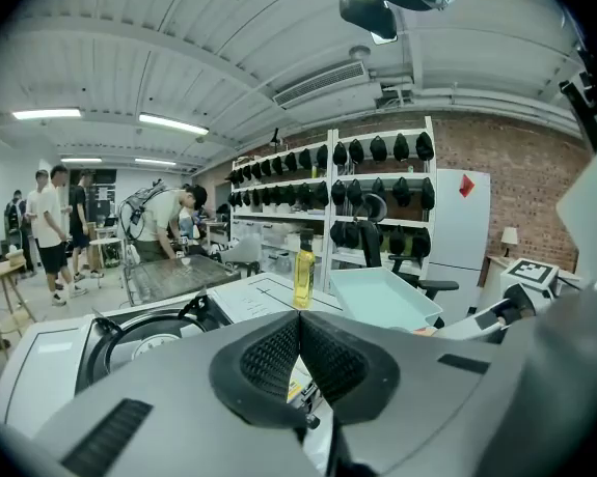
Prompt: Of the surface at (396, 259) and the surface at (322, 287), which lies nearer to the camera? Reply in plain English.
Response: That's the surface at (396, 259).

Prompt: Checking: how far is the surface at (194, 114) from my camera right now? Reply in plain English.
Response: Maybe 7.3 ft.

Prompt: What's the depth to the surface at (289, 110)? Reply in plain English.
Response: Depth: 6.6 ft.

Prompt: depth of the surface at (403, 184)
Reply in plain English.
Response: 4.0 ft, roughly.

